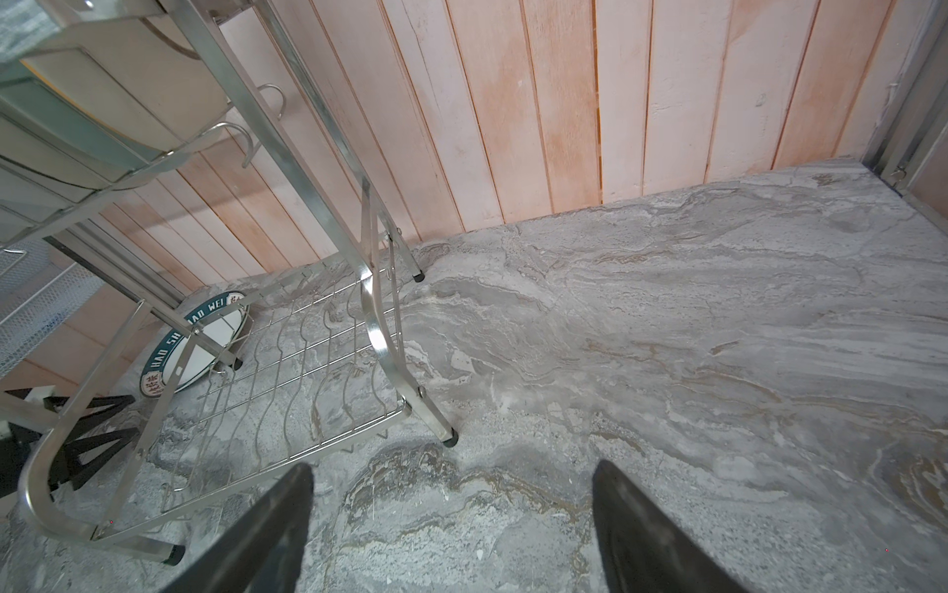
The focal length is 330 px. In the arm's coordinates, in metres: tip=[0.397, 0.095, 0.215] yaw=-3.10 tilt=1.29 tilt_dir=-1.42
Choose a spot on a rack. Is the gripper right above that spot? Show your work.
Rack: pixel (311, 384)
Where the gripper would land: (563, 589)
Offset right in the image: about -0.282 m
Offset up in the image: about 0.207 m
Image right, in the arm's axes = (cos(yaw), sin(yaw)) = (cos(-3.10), sin(-3.10)) = (-0.999, -0.042)
Image up, in the arm's axes = (-sin(yaw), cos(yaw)) = (0.042, -0.999)
Move = offset right * image right + offset up * image up = -0.282 * (-0.999, -0.042) + 0.207 * (0.042, -0.999) = (0.290, -0.195) m
Goal = tip + move = (0.397, 0.095) + (0.290, -0.195) = (0.687, -0.100) m
Distance to move = sqrt(0.290^2 + (-0.195)^2) = 0.349 m
Lined up (within 0.02 m)? 0.349 >= 0.02, so no
